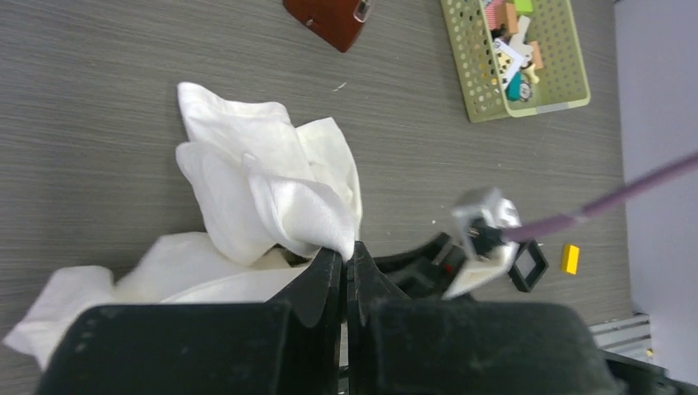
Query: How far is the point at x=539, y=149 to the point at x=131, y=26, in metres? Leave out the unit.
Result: 0.661
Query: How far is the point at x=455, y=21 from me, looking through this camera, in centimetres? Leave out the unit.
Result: 56.2
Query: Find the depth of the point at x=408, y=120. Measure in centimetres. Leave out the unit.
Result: 53.6
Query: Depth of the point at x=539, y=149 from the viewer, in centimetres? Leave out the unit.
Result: 65.7
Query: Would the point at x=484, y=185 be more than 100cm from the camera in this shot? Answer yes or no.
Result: No.
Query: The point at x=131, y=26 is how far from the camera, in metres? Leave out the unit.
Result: 0.389
